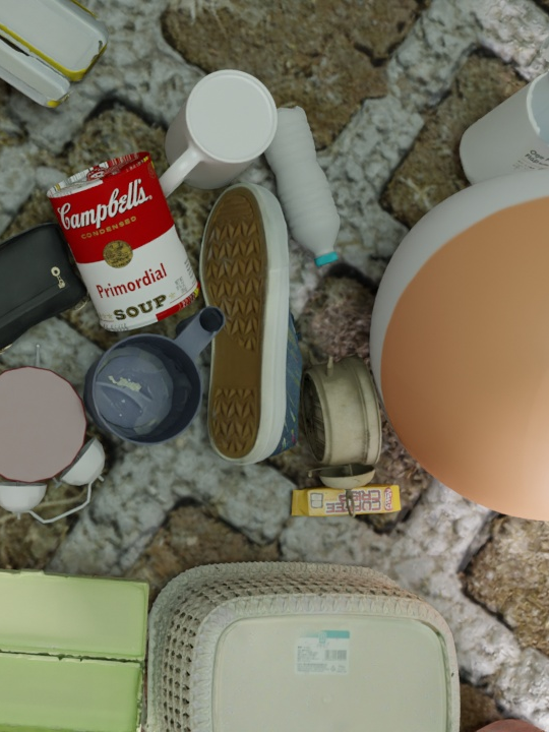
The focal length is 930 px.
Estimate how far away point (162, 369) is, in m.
0.70
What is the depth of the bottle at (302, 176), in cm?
80.3
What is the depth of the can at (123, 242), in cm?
73.8
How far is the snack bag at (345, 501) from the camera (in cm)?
81.2
